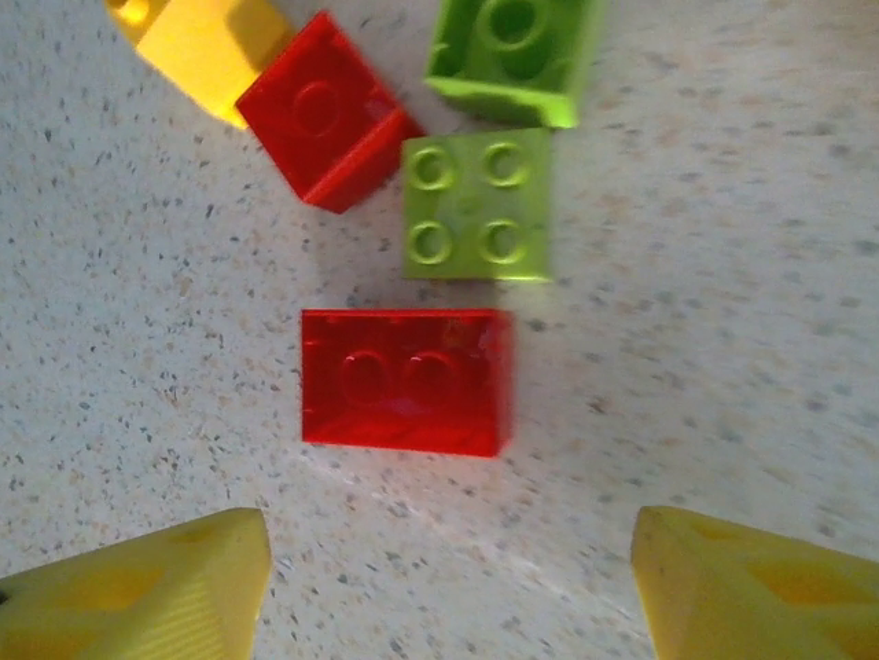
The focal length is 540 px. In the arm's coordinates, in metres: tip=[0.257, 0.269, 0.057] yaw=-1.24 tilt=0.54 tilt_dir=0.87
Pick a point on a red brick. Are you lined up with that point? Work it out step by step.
Red brick: pixel (405, 381)
Going straight down, the gripper lands at: (503, 470)
Error right in the image ≈ -0.017 m
Error up in the image ≈ 0.024 m
Image right, in the arm's axes = (cos(yaw), sin(yaw)) = (cos(-1.24), sin(-1.24)) = (0.325, -0.946)
Image up, in the arm's axes = (-sin(yaw), cos(yaw)) = (0.946, 0.325)
Move = error right × image right + error up × image up = -0.017 × (0.325, -0.946) + 0.024 × (0.946, 0.325) = (0.017, 0.024) m
New position = tip + move = (0.257, 0.269) + (0.017, 0.024) = (0.274, 0.293) m
Length of the move = √(0.017² + 0.024²) = 0.029 m
Lined up (within 0.02 m)? 0.029 ≥ 0.02, so no
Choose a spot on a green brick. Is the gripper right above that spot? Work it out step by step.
Green brick: pixel (478, 204)
Going straight down, the gripper lands at: (503, 470)
Error right in the image ≈ 0.000 m
Error up in the image ≈ 0.062 m
Image right, in the arm's axes = (cos(yaw), sin(yaw)) = (cos(-1.24), sin(-1.24)) = (0.325, -0.946)
Image up, in the arm's axes = (-sin(yaw), cos(yaw)) = (0.946, 0.325)
Move = error right × image right + error up × image up = 0.000 × (0.325, -0.946) + 0.062 × (0.946, 0.325) = (0.059, 0.020) m
New position = tip + move = (0.257, 0.269) + (0.059, 0.020) = (0.316, 0.289) m
Length of the move = √(0.059² + 0.020²) = 0.062 m
Lined up (within 0.02 m)? 0.062 ≥ 0.02, so no
